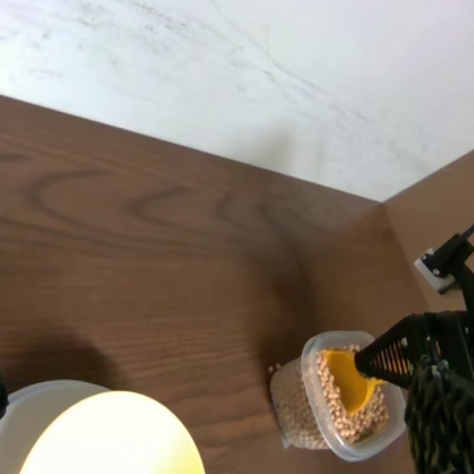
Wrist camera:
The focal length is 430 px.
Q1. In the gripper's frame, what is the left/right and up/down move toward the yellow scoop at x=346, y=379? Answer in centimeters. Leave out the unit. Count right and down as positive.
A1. (14, 26)

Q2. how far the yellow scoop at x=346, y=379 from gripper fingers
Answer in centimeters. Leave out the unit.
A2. 40

